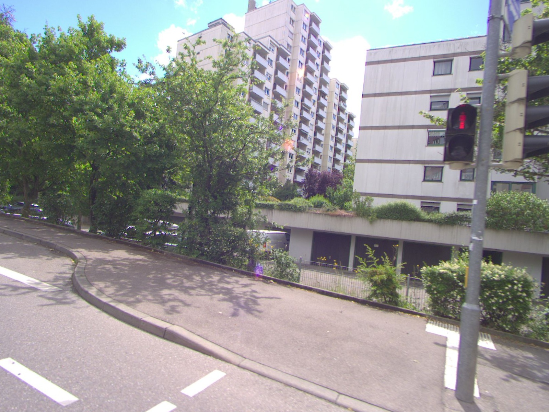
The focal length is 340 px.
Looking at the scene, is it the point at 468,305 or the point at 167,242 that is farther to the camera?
the point at 167,242

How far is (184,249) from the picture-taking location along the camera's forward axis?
29.8 ft

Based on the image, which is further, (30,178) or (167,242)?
(30,178)

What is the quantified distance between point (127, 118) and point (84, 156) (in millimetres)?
3250

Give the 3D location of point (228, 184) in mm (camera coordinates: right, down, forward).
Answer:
(-1317, -589, 9625)

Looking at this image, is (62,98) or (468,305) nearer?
(468,305)

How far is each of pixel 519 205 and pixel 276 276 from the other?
611 inches

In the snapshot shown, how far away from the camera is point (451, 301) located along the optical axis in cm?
662

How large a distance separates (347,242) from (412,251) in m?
3.76

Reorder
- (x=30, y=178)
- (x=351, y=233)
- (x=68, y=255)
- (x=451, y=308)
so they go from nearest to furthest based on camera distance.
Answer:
1. (x=451, y=308)
2. (x=68, y=255)
3. (x=30, y=178)
4. (x=351, y=233)

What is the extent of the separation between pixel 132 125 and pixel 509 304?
387 inches

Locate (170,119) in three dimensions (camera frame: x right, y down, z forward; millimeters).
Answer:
(-2745, -2180, 8870)

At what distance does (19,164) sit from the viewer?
12.7m

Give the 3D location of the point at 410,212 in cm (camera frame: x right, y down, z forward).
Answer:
(760, 36, 1936)

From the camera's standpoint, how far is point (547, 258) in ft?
57.6

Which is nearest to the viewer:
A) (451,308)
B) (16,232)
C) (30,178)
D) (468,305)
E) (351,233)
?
(468,305)

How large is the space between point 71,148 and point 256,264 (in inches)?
301

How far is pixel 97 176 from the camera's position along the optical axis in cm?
1086

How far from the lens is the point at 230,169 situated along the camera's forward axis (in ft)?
29.0

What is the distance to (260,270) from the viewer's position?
26.6ft

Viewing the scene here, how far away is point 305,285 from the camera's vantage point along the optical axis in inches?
564

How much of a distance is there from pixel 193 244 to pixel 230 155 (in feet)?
8.82

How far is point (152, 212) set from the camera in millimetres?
9753
